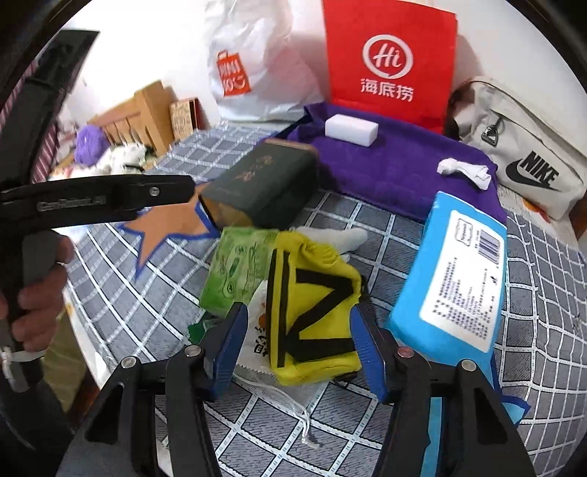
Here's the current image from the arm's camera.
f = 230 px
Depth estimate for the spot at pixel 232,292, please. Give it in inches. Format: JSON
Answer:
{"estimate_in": 6.2}
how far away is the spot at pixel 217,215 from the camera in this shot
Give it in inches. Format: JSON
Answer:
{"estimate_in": 8.7}
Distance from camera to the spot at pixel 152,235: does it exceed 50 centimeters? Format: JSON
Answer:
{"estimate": false}
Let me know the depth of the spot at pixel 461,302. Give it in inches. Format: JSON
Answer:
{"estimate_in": 4.9}
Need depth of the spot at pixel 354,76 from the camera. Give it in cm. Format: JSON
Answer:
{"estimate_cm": 30.9}
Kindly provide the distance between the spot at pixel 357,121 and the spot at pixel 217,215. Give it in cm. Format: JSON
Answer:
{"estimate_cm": 27.8}
